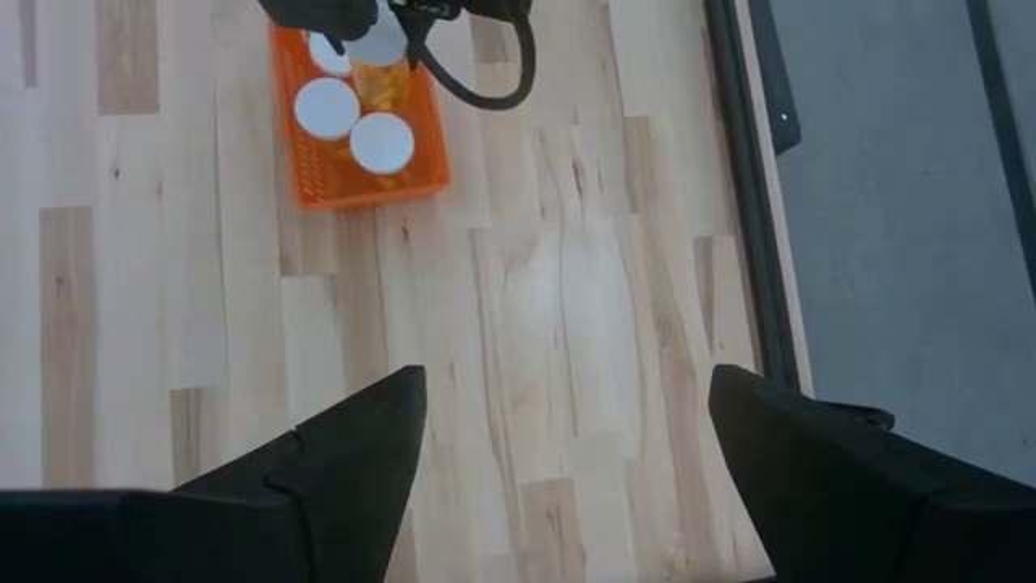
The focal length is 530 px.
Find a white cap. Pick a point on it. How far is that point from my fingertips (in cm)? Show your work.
Where the fingertips would meet: at (569, 385), depth: about 10.9 cm
White cap: at (382, 136), depth: about 37.7 cm
Forward = object depth - fingertip depth = 37.7 - 10.9 = 26.8 cm
Right of the fingertips: about -10.8 cm
Down from the fingertips: about -13.2 cm
Straight-line distance = sqrt(forward^2 + right^2 + down^2) = sqrt(26.8^2 + (-10.8)^2 + (-13.2)^2) = 31.8 cm
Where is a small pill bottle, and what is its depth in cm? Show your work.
Position in the image: (376, 51)
Edge pixels: (351, 63), (404, 50)
Apparent span = sqrt((404 - 351)^2 + (63 - 50)^2) = 55 px
Real span: about 3.5 cm
Distance = focal length * real span / apparent span = 530 * 3.5 / 55 = 33.7 cm
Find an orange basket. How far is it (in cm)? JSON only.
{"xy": [332, 185], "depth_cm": 43.3}
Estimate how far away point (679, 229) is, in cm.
47.0
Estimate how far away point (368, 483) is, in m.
0.076
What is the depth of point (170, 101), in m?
0.430
